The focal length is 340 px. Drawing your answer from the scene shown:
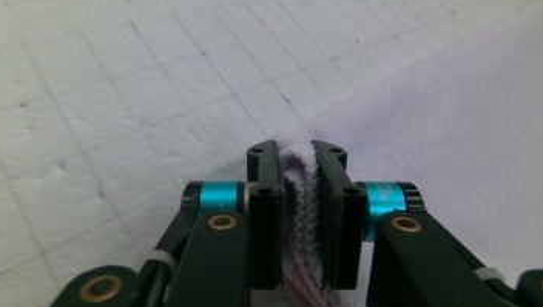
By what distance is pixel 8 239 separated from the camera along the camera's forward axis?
8.1cm

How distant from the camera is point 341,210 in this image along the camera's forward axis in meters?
0.075

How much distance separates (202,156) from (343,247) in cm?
5.7

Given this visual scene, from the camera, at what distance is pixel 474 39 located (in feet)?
0.748

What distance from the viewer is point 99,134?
0.104 meters

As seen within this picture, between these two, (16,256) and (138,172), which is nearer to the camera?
(16,256)

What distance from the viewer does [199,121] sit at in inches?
4.71

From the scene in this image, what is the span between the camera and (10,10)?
0.381 feet

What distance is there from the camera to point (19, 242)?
0.081 metres

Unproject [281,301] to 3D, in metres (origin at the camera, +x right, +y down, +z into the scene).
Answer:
(0.002, 0.037, 0.083)

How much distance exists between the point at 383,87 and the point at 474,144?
5.4cm

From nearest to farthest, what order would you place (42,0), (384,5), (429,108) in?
(42,0)
(429,108)
(384,5)

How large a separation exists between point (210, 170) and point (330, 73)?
8.2 centimetres

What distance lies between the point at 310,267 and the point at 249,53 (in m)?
0.098

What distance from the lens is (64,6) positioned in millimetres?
125

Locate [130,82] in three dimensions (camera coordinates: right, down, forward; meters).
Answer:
(-0.051, -0.025, 0.118)

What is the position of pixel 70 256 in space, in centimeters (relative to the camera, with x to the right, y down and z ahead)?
(-5.2, 2.7, 8.4)

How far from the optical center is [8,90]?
0.101 meters

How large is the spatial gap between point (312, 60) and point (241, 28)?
0.120 feet

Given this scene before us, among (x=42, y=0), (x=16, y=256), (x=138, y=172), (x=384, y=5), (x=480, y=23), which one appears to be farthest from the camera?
(x=480, y=23)

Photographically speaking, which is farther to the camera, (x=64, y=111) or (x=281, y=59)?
(x=281, y=59)

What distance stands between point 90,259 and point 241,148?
5.8cm
